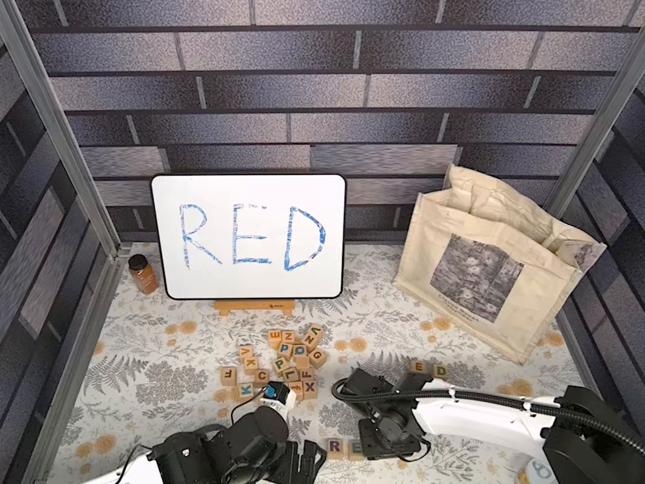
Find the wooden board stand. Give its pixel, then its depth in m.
(287, 307), 1.058 m
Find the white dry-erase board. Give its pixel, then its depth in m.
(224, 236), 0.984 m
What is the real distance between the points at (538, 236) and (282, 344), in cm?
59.6
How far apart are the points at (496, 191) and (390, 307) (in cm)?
36.1
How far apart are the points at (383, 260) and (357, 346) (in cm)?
28.6
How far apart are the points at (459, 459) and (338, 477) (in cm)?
24.2
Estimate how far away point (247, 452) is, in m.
0.567
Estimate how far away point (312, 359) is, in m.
0.976
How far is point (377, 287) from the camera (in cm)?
114.1
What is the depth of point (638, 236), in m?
0.882
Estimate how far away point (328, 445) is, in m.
0.859
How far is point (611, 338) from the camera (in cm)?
96.6
